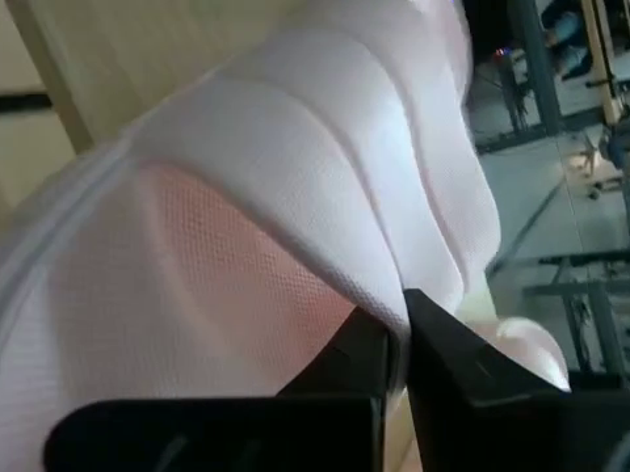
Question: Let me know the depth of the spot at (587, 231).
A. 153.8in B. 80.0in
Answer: A

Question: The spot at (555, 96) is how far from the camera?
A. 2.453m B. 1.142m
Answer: A

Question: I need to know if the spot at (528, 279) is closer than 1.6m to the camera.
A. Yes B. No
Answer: B

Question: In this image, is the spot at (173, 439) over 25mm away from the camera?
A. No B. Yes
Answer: B

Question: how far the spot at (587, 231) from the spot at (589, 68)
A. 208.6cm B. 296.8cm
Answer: A

